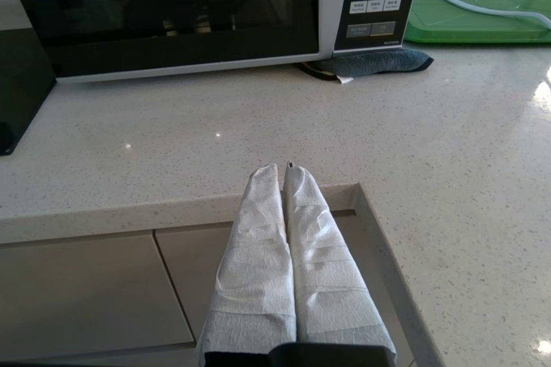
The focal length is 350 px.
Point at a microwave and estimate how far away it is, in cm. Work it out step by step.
Location: (111, 39)
Endpoints: (40, 41), (402, 41)
Apparent size = 402 − 40 = 362 px
True size ≈ 48.7 cm
Distance from the camera = focal length × true size ÷ apparent size = 350 × 48.7 ÷ 362 = 47.1 cm
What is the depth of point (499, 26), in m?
0.536
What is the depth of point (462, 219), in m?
0.305
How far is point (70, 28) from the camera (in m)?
0.432
